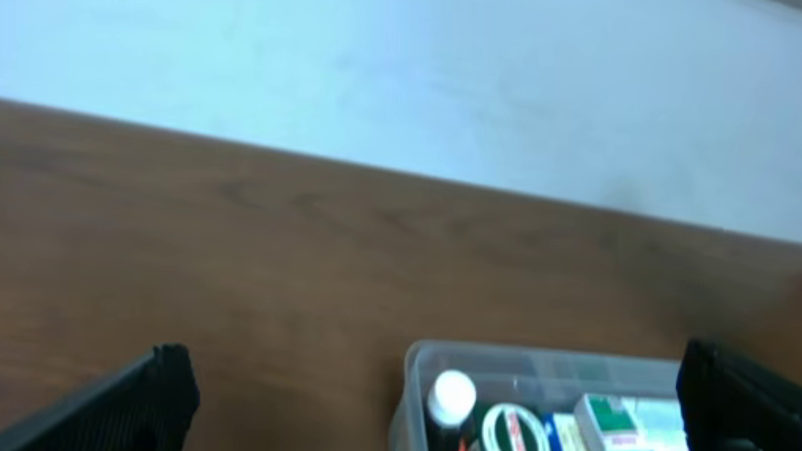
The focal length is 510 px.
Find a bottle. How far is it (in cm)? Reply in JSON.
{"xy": [449, 402], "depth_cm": 33.9}
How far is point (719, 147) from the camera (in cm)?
77.2
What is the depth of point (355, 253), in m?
0.58
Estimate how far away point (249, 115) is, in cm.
65.1
